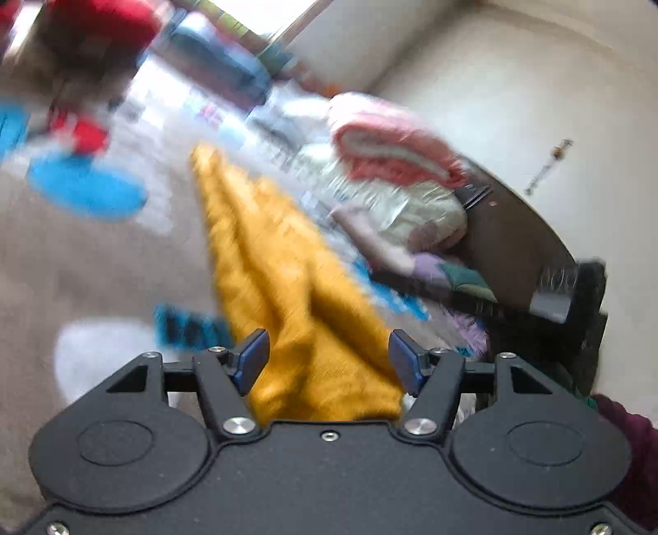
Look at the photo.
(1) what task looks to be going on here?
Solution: probably handling or tidying fabric items
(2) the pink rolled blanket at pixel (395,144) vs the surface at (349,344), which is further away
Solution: the pink rolled blanket at pixel (395,144)
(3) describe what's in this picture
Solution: A tilted, blurry view of a bedroom with a black two-jaw gripper in front of a bed strewn with fabric items and bedding, next to a pale wall.
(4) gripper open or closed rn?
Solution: open
